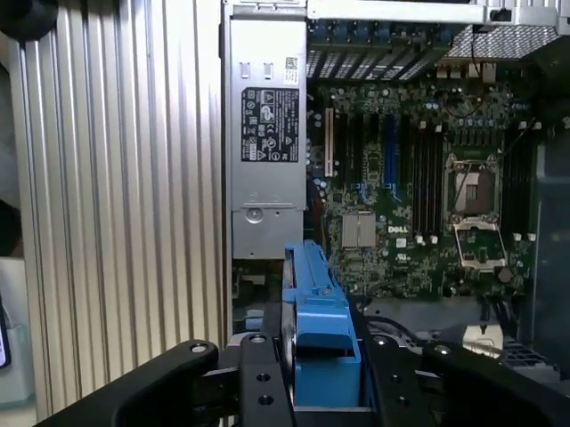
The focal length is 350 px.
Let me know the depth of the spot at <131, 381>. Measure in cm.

8.9 cm

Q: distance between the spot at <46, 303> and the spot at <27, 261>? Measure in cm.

6.4 cm

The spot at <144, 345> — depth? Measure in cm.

49.2 cm

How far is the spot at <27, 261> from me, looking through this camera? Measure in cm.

47.6 cm

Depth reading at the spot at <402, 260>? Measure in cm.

47.7 cm

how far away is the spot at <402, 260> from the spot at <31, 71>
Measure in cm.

55.3 cm

